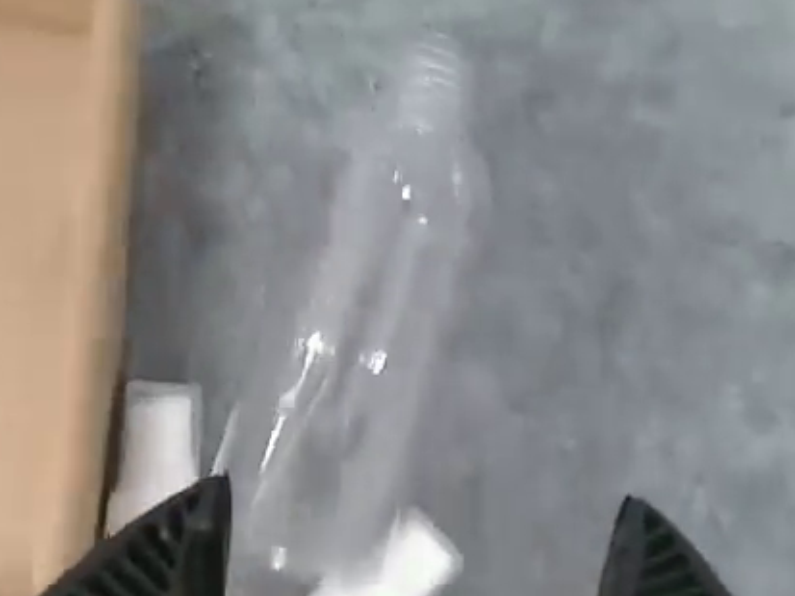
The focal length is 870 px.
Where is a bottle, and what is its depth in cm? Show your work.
Position in the image: (330, 408)
Edge pixels: (285, 569), (443, 36)
Span in pixels = √((443 − 285)² + (569 − 36)²) = 556 px
Actual span ≈ 13.9 cm
Distance = focal length × actual span / span in pixels = 870 × 13.9 / 556 = 21.8 cm
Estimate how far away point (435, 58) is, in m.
0.220
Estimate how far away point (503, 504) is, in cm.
21.0
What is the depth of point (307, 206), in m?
0.208
